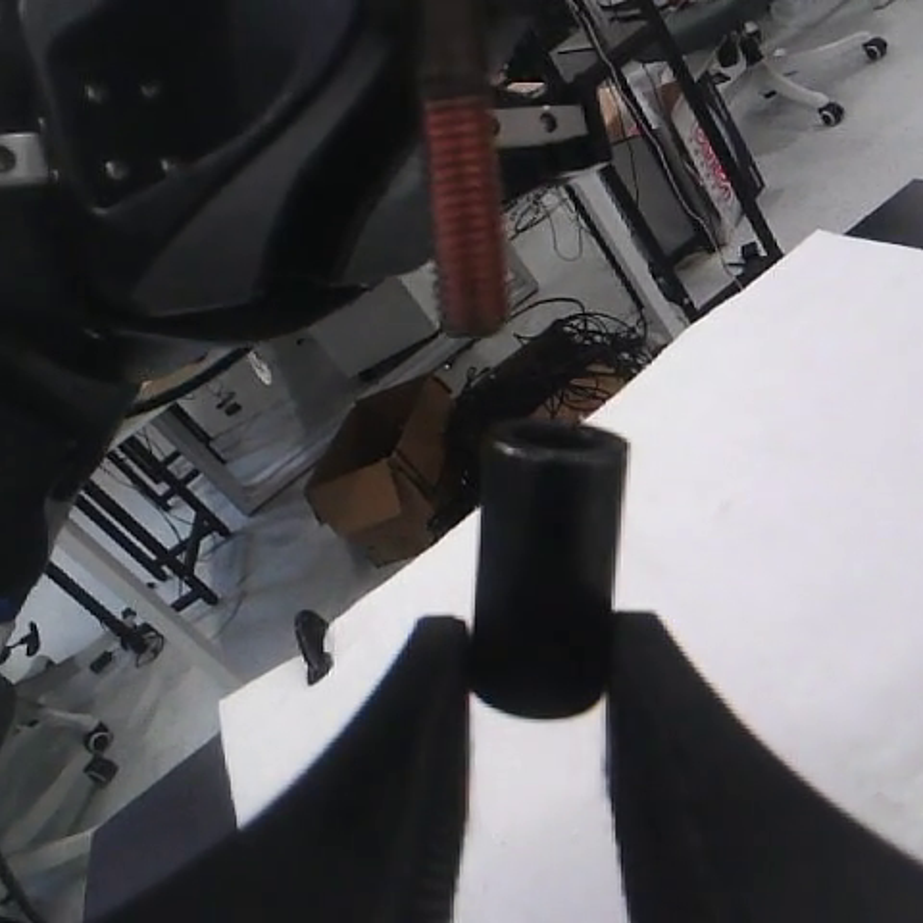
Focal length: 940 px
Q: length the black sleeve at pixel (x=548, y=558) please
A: Probably 4 centimetres.
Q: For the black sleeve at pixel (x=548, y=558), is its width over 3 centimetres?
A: no
